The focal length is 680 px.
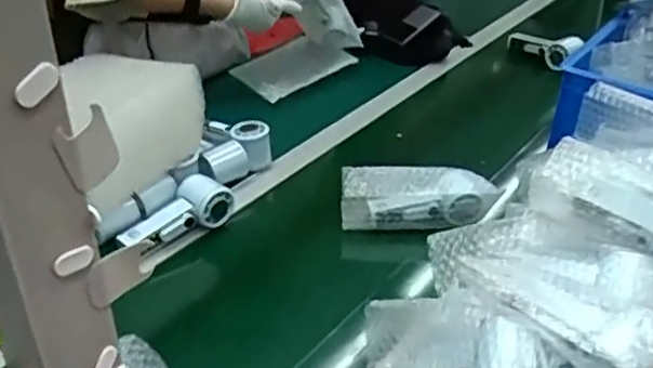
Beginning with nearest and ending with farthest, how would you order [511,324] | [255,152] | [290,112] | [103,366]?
[103,366]
[511,324]
[255,152]
[290,112]

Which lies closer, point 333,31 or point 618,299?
point 618,299

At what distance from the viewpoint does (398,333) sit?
685 millimetres

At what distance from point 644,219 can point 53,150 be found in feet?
1.837

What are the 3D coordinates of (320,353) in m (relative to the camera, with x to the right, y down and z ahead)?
(-0.007, 0.185, 0.749)

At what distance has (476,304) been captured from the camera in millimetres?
630

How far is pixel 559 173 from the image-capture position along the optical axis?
0.680m

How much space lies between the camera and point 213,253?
0.931m

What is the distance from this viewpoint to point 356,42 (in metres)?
1.257

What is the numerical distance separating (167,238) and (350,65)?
1.947 ft

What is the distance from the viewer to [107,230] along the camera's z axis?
0.854 metres

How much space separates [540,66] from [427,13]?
0.250m

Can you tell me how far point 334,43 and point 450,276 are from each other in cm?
63.2

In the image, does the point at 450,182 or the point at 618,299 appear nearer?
the point at 618,299

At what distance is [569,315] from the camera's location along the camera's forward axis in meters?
0.578

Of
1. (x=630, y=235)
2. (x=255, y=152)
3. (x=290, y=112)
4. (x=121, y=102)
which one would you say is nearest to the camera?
(x=630, y=235)

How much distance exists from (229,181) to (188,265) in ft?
0.438

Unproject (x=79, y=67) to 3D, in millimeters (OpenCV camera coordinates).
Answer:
(-308, -145, 853)

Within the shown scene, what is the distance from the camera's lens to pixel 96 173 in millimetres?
280

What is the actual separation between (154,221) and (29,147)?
644mm

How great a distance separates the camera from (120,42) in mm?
1131

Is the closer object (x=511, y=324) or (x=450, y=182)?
(x=511, y=324)

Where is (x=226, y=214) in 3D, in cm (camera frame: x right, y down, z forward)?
(-13.3, 4.1, 91.0)
